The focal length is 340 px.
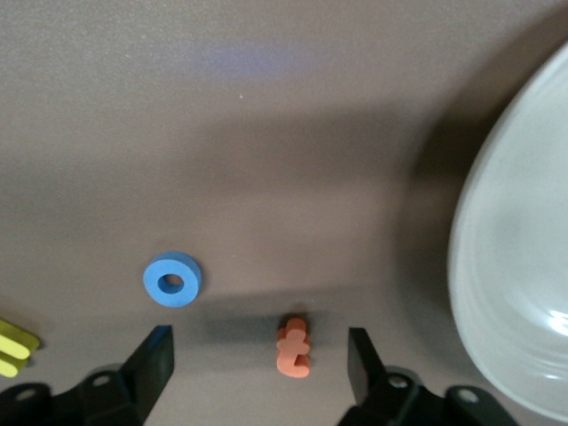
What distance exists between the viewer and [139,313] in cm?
16.8

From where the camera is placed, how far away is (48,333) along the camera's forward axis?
172 millimetres

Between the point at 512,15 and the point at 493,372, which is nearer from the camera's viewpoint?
the point at 512,15

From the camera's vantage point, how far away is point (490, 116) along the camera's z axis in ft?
0.449

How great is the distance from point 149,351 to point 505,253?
156 mm

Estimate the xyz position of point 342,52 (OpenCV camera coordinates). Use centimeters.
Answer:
(2.1, -6.1, 12.9)

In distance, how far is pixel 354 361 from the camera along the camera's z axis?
135 millimetres

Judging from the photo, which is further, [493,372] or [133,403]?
[493,372]

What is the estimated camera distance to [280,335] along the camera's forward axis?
0.168 m

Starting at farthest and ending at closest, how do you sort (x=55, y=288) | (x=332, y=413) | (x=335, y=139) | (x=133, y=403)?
(x=332, y=413) → (x=55, y=288) → (x=335, y=139) → (x=133, y=403)

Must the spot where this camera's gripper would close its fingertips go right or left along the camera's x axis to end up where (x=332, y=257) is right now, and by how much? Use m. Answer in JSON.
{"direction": "right", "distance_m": 0.032}

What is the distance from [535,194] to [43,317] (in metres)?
0.235

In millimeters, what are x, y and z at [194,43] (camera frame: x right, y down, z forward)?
(-34, -64, 127)

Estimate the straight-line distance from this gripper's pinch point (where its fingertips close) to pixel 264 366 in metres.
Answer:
0.027

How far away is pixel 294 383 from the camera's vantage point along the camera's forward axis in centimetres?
18.5

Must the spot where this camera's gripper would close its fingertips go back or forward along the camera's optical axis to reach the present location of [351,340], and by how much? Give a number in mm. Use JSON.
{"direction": "back", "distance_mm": 24}

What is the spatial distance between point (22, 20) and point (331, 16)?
113mm

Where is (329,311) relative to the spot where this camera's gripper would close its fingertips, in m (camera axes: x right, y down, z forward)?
(0.032, -0.012, 0.005)

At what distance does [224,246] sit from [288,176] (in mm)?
43

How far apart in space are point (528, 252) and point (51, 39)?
0.707ft

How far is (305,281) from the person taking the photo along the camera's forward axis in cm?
16.3

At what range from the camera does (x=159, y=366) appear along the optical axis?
13.6cm

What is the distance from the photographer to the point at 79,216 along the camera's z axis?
0.151m

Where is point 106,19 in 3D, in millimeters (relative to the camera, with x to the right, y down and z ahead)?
(-66, -71, 125)

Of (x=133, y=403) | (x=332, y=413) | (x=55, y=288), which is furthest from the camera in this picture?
(x=332, y=413)

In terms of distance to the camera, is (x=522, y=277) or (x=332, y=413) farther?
(x=332, y=413)

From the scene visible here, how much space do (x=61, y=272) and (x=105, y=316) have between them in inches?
1.17
